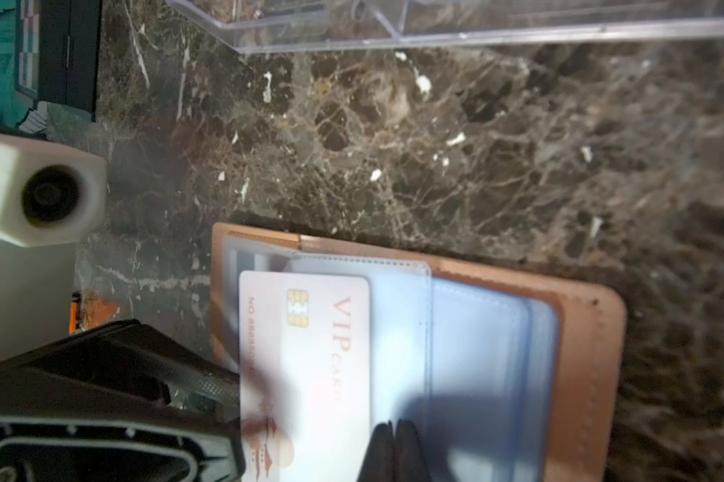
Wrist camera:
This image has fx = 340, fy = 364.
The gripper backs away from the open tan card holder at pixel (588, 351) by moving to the left.
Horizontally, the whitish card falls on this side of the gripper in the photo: left
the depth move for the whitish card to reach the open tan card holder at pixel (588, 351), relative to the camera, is closer
